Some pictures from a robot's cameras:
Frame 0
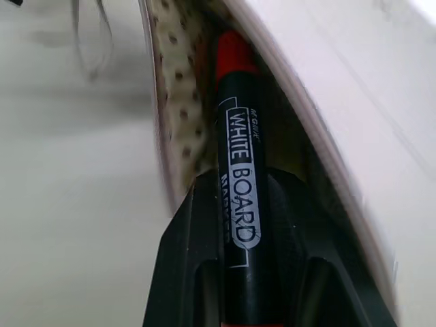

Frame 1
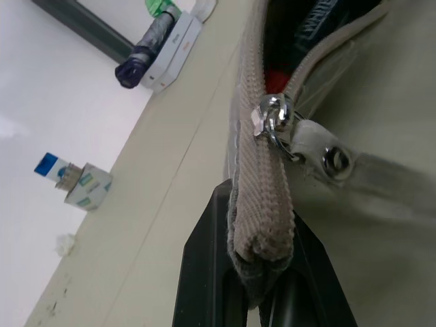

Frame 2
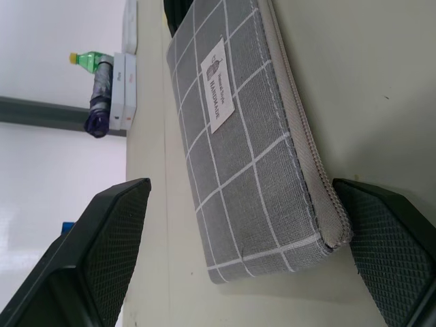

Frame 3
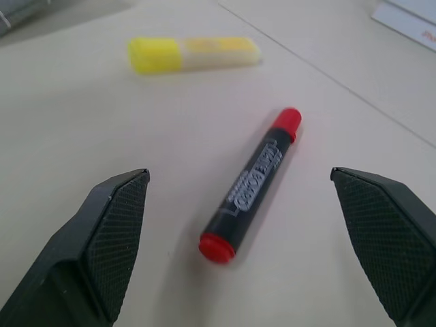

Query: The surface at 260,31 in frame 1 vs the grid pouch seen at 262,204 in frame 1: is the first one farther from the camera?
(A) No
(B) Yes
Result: (B) Yes
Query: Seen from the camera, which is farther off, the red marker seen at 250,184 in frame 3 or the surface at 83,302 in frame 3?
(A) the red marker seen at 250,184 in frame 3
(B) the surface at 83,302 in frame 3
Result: (A) the red marker seen at 250,184 in frame 3
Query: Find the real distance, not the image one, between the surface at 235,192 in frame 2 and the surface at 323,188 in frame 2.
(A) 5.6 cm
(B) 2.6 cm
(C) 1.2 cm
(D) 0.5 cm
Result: (A) 5.6 cm
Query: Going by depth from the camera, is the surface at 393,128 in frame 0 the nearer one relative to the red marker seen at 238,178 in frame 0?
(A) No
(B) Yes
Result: (A) No
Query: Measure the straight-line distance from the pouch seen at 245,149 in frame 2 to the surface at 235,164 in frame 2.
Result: 1.3 cm
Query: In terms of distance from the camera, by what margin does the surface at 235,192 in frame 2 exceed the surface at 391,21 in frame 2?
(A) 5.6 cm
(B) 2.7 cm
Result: (A) 5.6 cm
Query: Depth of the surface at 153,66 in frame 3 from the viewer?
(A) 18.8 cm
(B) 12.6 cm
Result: (A) 18.8 cm
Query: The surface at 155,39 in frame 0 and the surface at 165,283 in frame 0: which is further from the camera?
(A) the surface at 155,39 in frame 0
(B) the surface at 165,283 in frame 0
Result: (A) the surface at 155,39 in frame 0
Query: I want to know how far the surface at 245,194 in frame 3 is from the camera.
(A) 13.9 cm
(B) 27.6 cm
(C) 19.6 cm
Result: (A) 13.9 cm
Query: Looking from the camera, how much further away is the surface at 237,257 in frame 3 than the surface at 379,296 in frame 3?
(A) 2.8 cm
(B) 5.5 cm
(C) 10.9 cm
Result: (B) 5.5 cm
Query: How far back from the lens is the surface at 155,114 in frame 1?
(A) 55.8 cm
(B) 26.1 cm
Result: (A) 55.8 cm
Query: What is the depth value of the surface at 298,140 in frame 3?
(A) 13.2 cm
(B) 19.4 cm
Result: (B) 19.4 cm
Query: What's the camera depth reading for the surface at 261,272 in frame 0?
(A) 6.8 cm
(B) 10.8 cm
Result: (A) 6.8 cm
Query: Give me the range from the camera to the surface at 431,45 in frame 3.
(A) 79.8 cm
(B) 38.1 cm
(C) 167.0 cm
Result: (B) 38.1 cm
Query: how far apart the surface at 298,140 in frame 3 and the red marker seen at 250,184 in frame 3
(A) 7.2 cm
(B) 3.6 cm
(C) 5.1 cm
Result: (A) 7.2 cm
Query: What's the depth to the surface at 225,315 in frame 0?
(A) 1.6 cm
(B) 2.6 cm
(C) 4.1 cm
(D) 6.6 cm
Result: (D) 6.6 cm
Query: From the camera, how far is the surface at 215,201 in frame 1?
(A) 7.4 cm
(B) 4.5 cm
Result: (A) 7.4 cm
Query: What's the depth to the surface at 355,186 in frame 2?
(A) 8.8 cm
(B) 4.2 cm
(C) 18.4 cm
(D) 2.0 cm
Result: (A) 8.8 cm
